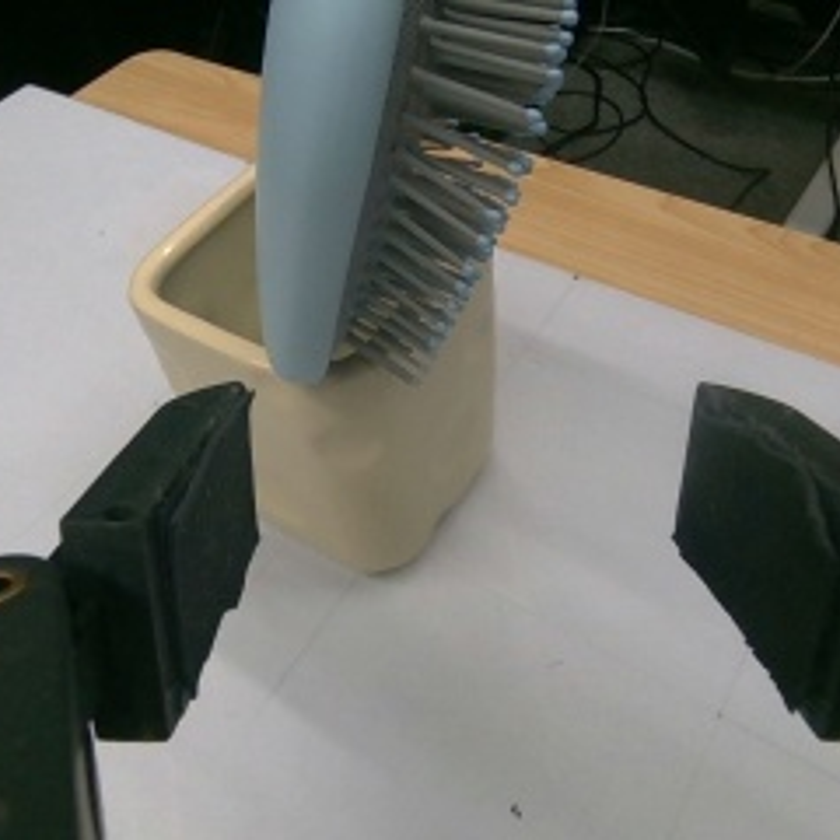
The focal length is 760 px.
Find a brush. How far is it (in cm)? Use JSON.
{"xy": [407, 78], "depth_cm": 12.2}
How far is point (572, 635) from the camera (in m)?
0.24
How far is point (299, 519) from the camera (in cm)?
24.2
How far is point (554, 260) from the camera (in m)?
0.38
